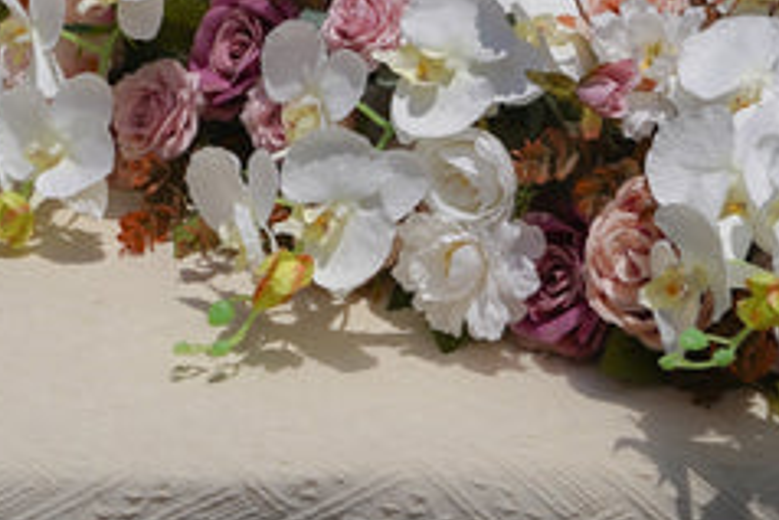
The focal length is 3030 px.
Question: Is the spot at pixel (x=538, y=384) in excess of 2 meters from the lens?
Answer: no

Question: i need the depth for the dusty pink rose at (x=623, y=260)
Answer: roughly 1.46 meters

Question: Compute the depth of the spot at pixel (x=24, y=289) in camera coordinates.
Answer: roughly 1.58 meters

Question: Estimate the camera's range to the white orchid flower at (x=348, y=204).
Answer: roughly 1.52 meters

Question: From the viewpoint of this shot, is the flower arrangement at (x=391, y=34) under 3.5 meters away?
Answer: yes

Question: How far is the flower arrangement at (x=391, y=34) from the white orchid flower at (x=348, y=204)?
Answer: roughly 0.09 meters

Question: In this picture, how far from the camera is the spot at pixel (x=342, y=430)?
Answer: roughly 1.44 meters

